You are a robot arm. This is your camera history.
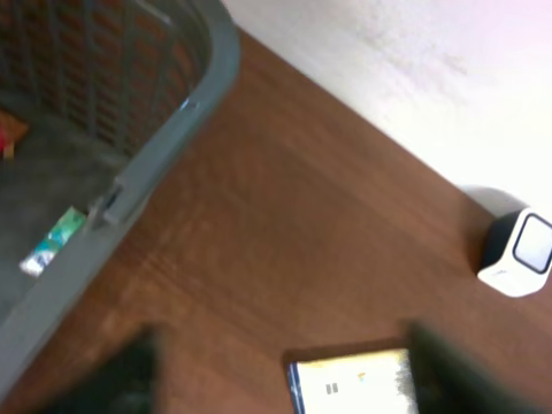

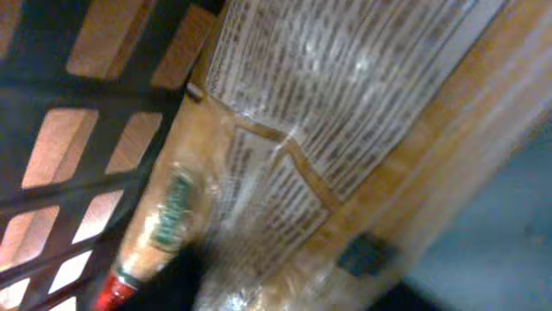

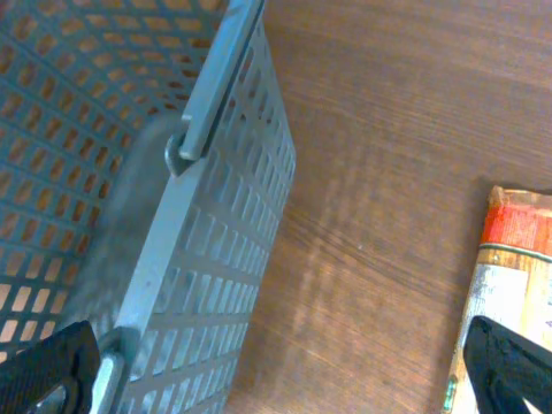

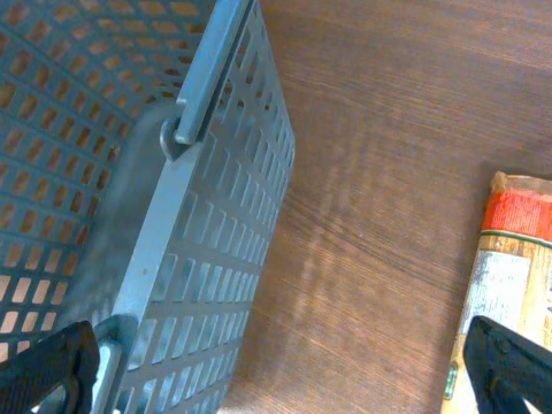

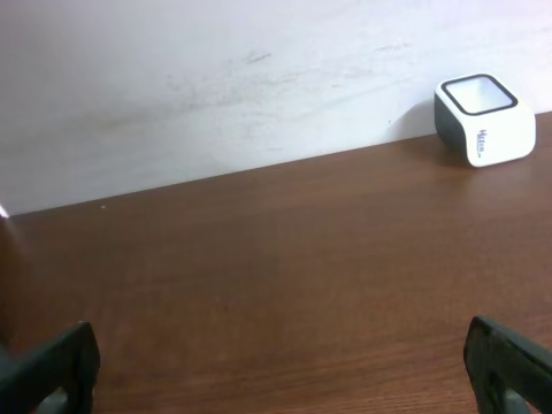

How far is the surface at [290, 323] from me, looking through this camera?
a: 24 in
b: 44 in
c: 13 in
c
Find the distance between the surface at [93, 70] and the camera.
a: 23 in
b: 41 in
a
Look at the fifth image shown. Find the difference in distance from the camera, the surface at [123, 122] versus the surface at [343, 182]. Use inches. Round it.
3 in
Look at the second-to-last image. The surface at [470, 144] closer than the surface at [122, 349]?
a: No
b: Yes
a
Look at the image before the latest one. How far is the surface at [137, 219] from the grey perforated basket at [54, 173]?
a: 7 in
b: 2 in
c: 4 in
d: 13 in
c
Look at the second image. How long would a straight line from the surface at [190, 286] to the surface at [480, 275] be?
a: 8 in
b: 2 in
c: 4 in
c
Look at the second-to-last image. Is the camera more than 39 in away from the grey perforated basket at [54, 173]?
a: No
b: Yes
a
